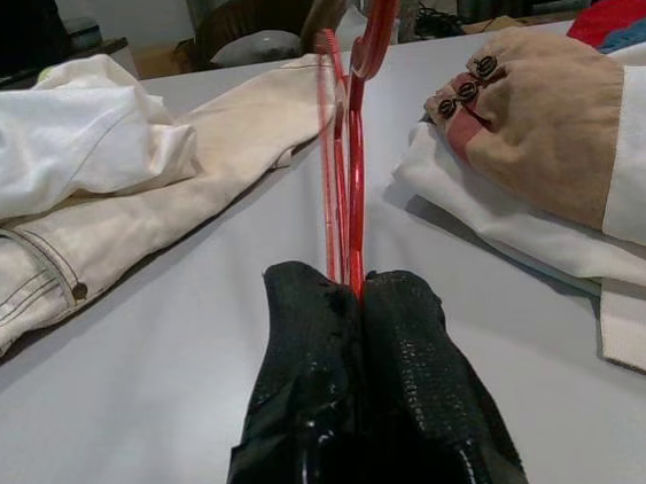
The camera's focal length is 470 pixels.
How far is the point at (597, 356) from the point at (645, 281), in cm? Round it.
about 4 cm
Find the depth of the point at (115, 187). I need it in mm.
about 275 mm
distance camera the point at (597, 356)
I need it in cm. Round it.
about 19 cm
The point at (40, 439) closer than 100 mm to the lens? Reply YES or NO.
NO
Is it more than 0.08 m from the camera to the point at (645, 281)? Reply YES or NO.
YES
